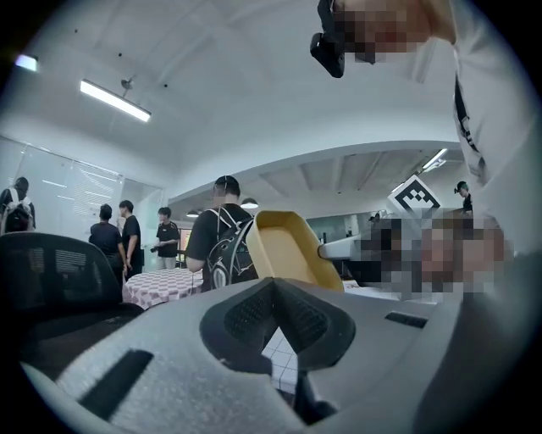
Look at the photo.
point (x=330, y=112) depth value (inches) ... 53.8
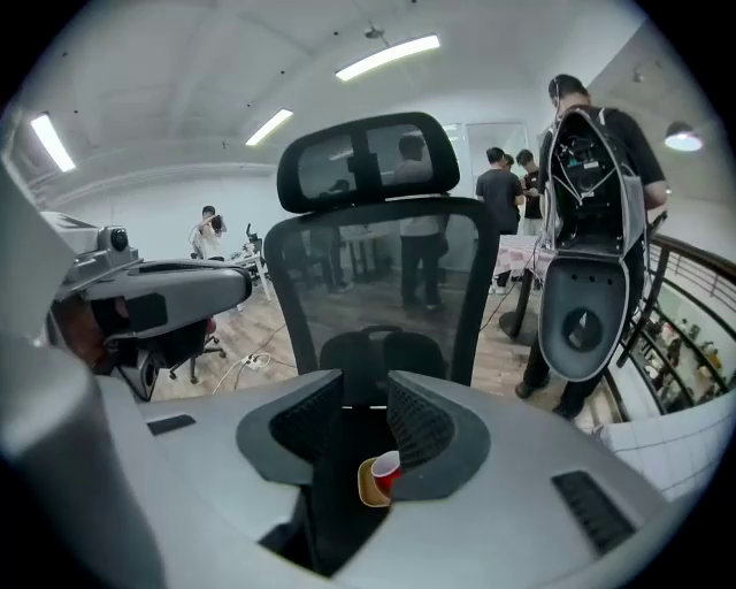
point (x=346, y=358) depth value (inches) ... 16.1
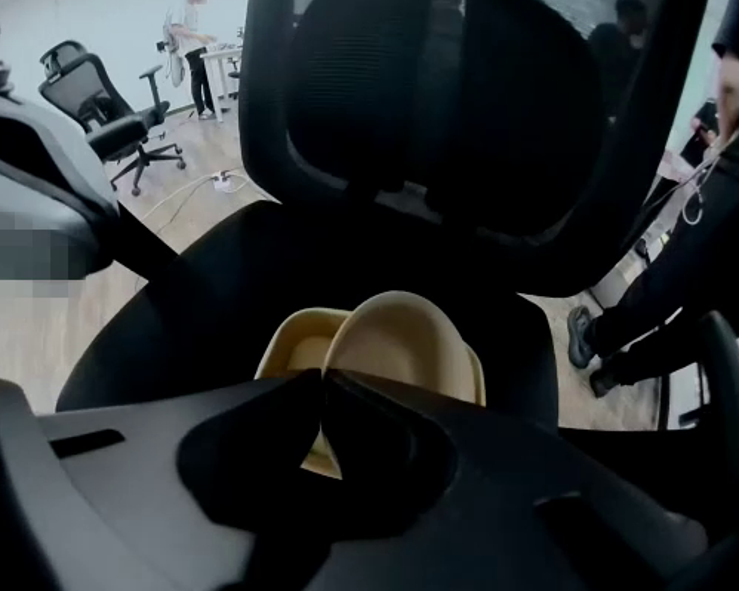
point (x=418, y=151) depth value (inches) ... 8.5
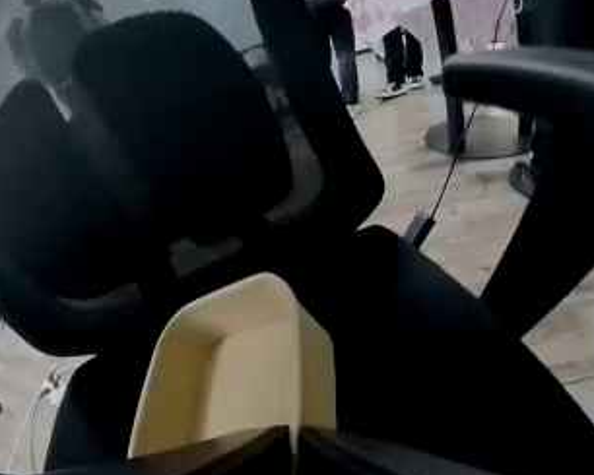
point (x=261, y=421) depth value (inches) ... 5.4
